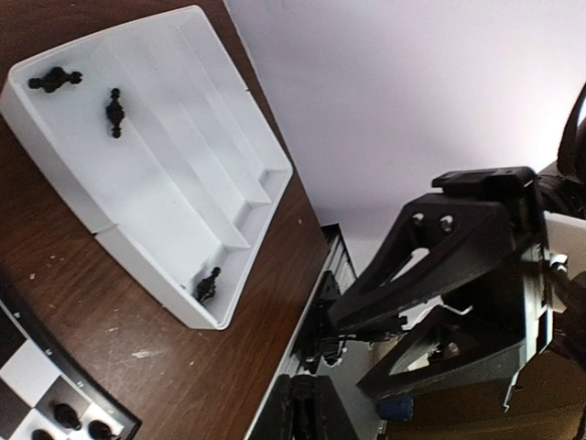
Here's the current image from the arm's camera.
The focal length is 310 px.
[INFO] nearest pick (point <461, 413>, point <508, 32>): Point <508, 32>.
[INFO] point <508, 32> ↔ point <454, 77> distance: 5.3 in.
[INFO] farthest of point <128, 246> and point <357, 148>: Point <357, 148>.
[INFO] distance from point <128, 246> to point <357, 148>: 18.0 in.
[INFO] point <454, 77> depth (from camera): 17.3 in.
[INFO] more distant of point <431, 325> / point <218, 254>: Point <218, 254>.
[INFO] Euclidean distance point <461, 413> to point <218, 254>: 101.7 in.
